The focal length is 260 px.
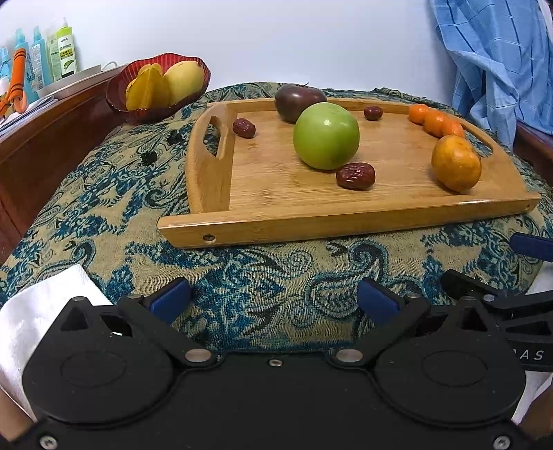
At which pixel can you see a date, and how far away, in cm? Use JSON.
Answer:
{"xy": [356, 175], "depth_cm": 19.6}

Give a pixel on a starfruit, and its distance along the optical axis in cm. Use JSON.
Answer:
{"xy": [148, 88], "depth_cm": 35.6}

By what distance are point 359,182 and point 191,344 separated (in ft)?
0.57

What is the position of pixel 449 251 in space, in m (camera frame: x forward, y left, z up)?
(0.168, -0.136, -0.026)

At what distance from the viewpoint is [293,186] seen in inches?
8.24

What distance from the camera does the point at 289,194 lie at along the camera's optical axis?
7.95 inches

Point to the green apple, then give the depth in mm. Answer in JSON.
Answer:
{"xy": [326, 136], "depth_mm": 196}

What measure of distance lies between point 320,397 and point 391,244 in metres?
0.15

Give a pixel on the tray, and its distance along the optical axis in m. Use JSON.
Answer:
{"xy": [345, 221], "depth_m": 0.163}

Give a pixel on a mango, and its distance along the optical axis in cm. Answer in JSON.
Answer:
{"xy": [184, 79], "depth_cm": 39.5}

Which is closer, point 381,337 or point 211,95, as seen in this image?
point 381,337

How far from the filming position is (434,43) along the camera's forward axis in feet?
1.82

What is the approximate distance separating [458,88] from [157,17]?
92.5 cm

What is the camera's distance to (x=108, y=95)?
1.256ft

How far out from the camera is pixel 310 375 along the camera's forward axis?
0.174 ft

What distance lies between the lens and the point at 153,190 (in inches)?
8.84

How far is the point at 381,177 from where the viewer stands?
0.723 feet

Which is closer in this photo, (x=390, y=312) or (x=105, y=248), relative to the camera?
(x=390, y=312)

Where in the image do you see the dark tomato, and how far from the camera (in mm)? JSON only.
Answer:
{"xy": [293, 101], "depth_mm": 286}

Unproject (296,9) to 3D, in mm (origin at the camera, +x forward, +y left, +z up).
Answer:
(513, -54, 547)

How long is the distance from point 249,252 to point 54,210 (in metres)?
0.26

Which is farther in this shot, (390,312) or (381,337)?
(390,312)

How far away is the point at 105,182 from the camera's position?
25.0cm
